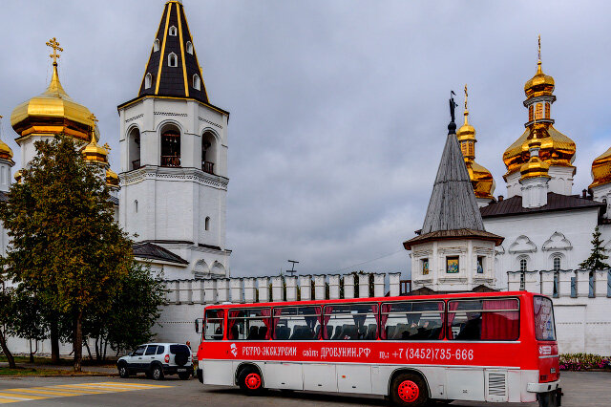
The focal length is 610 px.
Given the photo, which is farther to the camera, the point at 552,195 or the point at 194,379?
the point at 552,195

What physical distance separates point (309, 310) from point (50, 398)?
7.21 m

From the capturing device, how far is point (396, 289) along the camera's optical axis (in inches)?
1116

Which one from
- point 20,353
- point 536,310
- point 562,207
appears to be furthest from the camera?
point 562,207

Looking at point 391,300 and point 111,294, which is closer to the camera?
point 391,300

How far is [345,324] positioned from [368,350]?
93 centimetres

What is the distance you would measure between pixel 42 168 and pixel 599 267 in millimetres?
37614

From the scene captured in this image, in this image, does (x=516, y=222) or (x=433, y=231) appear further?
(x=516, y=222)

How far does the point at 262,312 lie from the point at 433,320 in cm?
522

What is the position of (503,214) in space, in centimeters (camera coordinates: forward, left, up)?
(5280, -1688, -92)

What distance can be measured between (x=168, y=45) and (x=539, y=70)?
1514 inches

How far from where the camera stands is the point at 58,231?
25.0 m

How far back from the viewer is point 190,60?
136ft

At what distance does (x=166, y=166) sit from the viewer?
39.1 m

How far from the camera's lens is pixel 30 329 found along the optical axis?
3136 centimetres

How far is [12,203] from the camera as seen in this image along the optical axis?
26.2 meters

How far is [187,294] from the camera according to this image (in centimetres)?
3346

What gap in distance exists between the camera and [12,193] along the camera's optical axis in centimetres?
2638

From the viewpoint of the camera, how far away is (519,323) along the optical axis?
1351cm

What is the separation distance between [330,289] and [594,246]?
29.7m

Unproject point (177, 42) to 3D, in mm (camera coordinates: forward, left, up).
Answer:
(41279, 8842, 11071)

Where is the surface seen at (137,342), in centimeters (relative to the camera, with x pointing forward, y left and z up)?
(3124, 868, -719)

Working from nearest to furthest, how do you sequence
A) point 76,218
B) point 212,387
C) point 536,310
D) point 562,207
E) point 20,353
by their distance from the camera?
point 536,310
point 212,387
point 76,218
point 20,353
point 562,207
